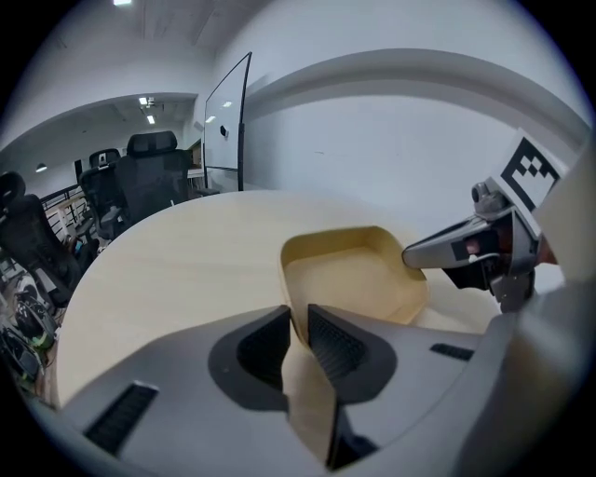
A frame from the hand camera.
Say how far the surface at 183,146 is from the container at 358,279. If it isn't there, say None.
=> 681.0 centimetres or so.
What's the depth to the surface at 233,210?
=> It's about 43.1 centimetres away.
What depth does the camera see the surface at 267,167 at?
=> I'd estimate 118.6 centimetres.
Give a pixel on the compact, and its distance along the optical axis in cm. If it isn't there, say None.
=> None
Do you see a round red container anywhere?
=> No.
